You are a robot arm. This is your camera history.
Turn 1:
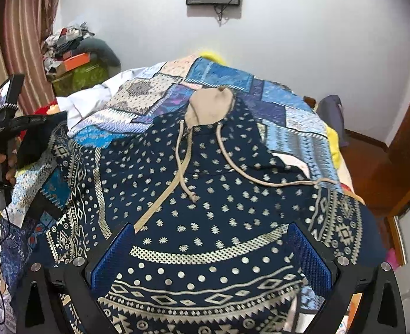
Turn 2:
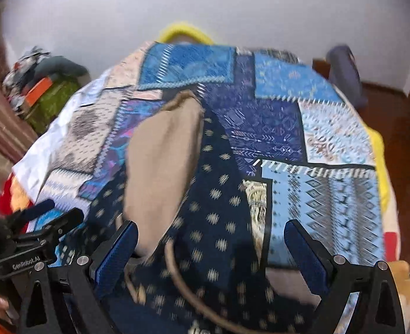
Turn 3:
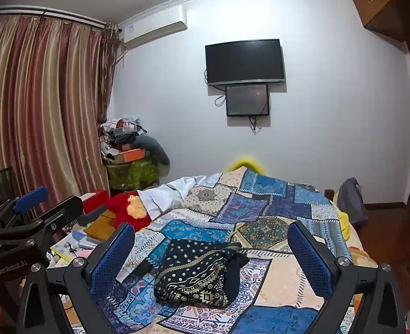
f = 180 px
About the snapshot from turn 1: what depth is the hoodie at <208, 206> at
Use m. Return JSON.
{"answer_m": 0.270}

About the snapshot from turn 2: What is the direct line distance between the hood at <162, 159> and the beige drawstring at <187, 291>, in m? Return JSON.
{"answer_m": 0.157}

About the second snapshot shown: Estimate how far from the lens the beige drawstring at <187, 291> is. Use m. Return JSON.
{"answer_m": 0.155}

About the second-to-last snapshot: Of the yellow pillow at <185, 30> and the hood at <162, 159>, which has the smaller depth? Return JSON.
{"answer": "hood"}

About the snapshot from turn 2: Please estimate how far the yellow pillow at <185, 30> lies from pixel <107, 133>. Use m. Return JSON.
{"answer_m": 0.974}

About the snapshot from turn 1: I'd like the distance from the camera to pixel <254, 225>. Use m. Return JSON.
{"answer_m": 0.246}

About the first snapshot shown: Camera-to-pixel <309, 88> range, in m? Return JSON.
{"answer_m": 1.276}

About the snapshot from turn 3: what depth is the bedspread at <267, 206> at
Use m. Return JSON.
{"answer_m": 0.794}

